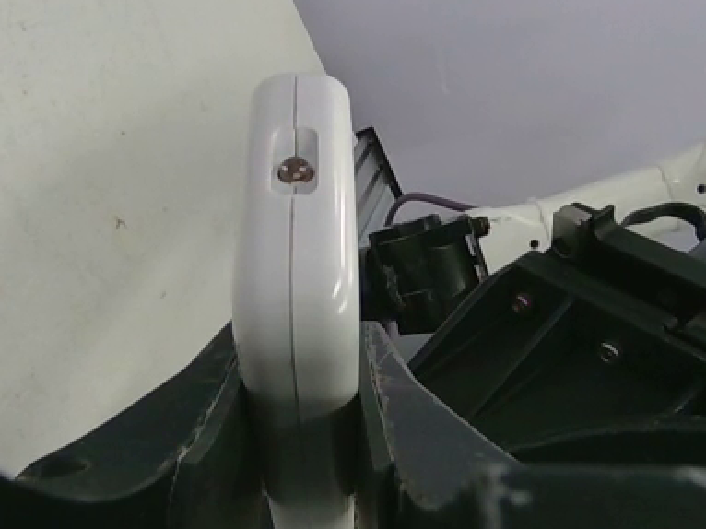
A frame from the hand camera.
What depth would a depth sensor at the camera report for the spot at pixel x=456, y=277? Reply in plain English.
The z-distance from the camera to the spot at pixel x=456, y=277 is 505 mm.

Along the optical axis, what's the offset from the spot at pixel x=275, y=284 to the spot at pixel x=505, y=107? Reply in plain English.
The spot at pixel x=505, y=107 sits deeper in the scene than the spot at pixel x=275, y=284, by 681 mm.

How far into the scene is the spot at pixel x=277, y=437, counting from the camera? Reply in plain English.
The z-distance from the camera to the spot at pixel x=277, y=437 is 106 mm.

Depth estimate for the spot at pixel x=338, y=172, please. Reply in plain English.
Seen from the camera, the spot at pixel x=338, y=172 lies at a depth of 103 mm.

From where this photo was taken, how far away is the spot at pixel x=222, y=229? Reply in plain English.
The spot at pixel x=222, y=229 has a depth from the camera of 504 mm.

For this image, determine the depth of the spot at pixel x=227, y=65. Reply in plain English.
From the viewpoint of this photo, the spot at pixel x=227, y=65 is 574 mm away.

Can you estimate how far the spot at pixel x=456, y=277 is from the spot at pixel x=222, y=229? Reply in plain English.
From the spot at pixel x=222, y=229 to the spot at pixel x=456, y=277 it is 166 mm.

